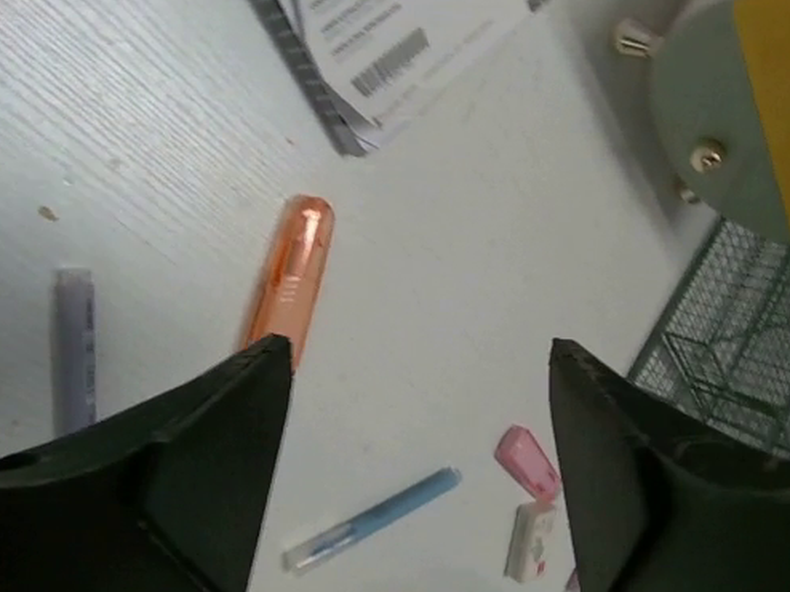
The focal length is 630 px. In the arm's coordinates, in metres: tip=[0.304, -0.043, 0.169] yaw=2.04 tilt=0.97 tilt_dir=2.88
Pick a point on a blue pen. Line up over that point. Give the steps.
Blue pen: at (322, 546)
Going straight down, the gripper lands at: (167, 260)
Error right in the image ≈ 0.066 m
Error up in the image ≈ -0.166 m
Image right, in the arm's axes = (cos(yaw), sin(yaw)) = (cos(2.04), sin(2.04)) = (-0.452, 0.892)
Image up, in the arm's axes = (-sin(yaw), cos(yaw)) = (-0.892, -0.452)
Move = error right × image right + error up × image up = 0.066 × (-0.452, 0.892) + (-0.166) × (-0.892, -0.452) = (0.118, 0.134) m
New position = tip + move = (0.304, -0.043) + (0.118, 0.134) = (0.422, 0.091) m
Distance to move = √(0.118² + 0.134²) = 0.179 m
Already lined up (within 0.02 m)? 0.179 ≥ 0.02, so no
